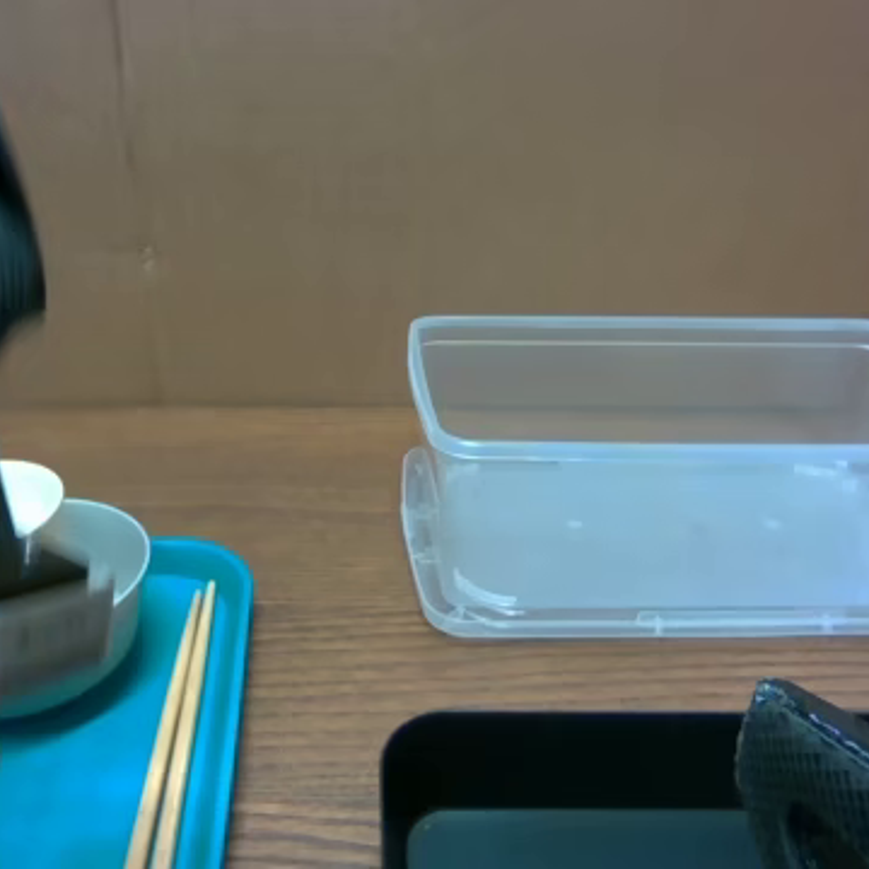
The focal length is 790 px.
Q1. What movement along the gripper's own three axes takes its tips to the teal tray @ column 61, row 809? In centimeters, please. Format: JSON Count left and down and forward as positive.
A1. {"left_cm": 11.4, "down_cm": 17.9, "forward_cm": 13.4}

